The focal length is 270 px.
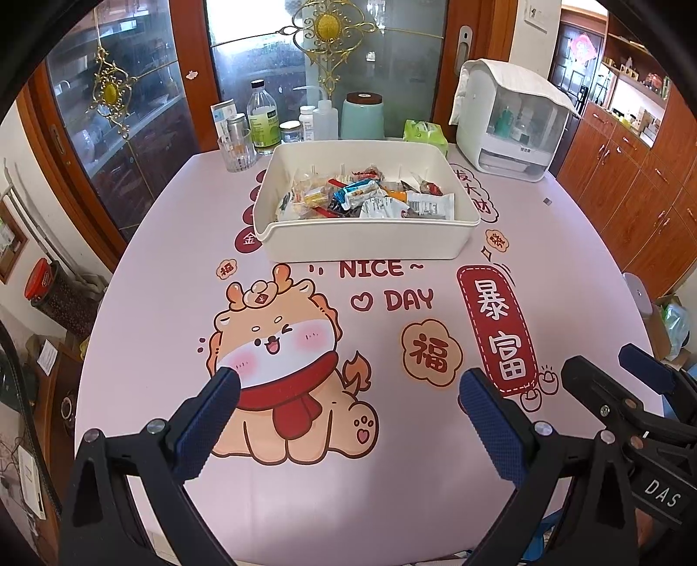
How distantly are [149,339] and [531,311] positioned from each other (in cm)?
58.9

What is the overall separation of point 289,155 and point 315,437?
1.571 feet

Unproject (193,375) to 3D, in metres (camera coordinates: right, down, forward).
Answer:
(-0.198, 0.104, 0.294)

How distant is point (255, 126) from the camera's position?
0.522 meters

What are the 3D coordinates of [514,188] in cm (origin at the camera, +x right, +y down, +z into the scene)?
(42.3, -27.0, 54.1)

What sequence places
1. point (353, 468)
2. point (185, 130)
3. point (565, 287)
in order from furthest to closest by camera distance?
1. point (185, 130)
2. point (565, 287)
3. point (353, 468)

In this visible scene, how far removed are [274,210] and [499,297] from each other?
38.4cm

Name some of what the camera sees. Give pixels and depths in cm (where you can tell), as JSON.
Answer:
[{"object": "white countertop appliance", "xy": [510, 121], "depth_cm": 44.4}, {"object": "mint canister", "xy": [362, 115], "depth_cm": 52.2}, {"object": "drinking glass", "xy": [238, 149]}, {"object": "cream plastic bin", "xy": [366, 243], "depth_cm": 35.8}, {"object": "green tissue pack", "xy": [425, 130], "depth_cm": 53.2}]

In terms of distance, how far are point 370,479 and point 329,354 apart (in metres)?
0.155

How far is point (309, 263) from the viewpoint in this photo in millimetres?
392

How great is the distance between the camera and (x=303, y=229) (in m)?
0.327

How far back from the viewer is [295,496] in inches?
8.81

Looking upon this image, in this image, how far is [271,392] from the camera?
0.289m

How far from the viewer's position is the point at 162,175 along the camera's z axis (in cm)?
138.9

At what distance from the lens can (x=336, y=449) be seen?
10.03 inches

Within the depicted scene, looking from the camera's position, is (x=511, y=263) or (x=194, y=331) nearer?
(x=194, y=331)

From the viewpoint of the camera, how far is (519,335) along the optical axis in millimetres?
328

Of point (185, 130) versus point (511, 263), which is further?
point (185, 130)
